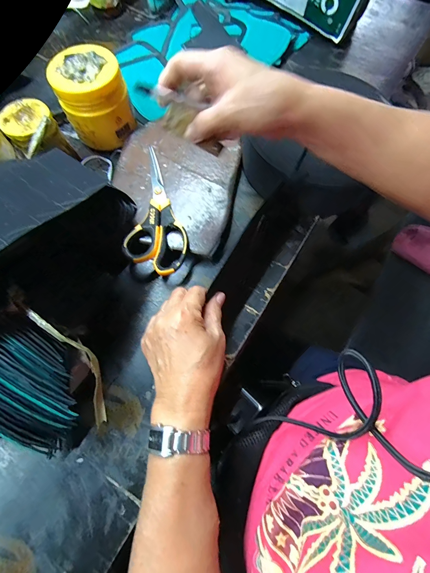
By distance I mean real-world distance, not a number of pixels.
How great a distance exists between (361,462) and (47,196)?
331mm

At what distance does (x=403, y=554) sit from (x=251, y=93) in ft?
1.070

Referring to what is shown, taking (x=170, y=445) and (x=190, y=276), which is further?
(x=190, y=276)

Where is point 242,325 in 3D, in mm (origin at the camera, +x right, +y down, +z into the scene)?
(35, 49, 352)

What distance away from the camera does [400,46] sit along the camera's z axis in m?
0.536

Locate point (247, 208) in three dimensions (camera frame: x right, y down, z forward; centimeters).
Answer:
(4.7, -11.4, 41.2)

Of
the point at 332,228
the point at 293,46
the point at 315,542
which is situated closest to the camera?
the point at 315,542

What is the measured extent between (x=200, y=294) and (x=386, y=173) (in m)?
0.212

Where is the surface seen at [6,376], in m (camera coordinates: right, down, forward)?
(-0.171, 0.074, 0.230)

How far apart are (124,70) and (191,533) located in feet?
2.157

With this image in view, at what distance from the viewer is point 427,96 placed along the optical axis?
1.472 m

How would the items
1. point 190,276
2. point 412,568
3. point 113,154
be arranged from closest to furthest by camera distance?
point 412,568 → point 190,276 → point 113,154

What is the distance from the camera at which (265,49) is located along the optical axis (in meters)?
0.497

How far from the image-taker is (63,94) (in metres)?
0.362

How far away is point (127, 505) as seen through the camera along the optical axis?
0.948ft

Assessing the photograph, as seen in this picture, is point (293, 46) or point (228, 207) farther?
point (293, 46)

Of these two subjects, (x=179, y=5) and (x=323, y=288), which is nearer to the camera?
(x=179, y=5)

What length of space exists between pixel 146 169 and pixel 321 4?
43.9 cm

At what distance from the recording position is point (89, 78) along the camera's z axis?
35.9 centimetres

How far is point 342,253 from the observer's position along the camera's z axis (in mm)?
987

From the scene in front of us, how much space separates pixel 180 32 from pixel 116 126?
0.267 meters

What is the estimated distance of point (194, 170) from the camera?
411 mm

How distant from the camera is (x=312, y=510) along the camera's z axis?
21.8 centimetres
